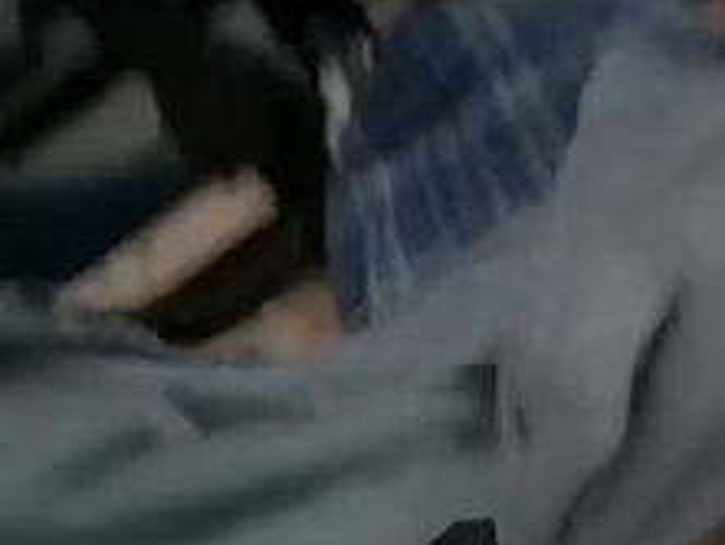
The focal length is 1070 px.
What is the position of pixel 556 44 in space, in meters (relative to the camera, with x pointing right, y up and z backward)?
(0.114, 0.133, -0.628)

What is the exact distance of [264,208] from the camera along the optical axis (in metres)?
0.876

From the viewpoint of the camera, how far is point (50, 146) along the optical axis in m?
1.227

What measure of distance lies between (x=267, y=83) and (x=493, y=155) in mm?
198

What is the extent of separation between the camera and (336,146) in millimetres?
735

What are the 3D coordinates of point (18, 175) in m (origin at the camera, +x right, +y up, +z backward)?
(-0.354, 0.098, -1.235)

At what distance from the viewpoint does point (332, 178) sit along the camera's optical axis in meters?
0.719

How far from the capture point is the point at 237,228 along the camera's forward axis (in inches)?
34.62

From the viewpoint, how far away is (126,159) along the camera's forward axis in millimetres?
1161

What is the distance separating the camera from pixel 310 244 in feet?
2.683

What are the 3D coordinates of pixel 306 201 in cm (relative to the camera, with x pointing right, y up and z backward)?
(-3.6, 4.9, -79.4)

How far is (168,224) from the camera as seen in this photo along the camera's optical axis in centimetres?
94.4

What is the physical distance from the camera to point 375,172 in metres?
0.666
